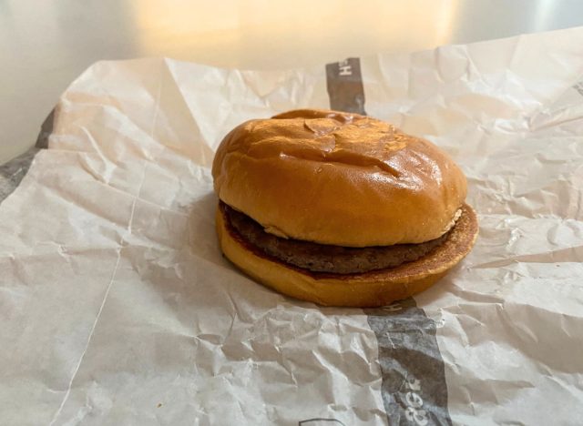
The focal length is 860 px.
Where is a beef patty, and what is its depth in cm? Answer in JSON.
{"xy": [324, 250], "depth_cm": 33.3}
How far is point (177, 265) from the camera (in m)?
0.35
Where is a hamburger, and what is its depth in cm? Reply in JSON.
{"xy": [340, 207], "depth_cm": 32.6}
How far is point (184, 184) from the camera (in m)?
0.41
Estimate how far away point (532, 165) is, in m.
0.40
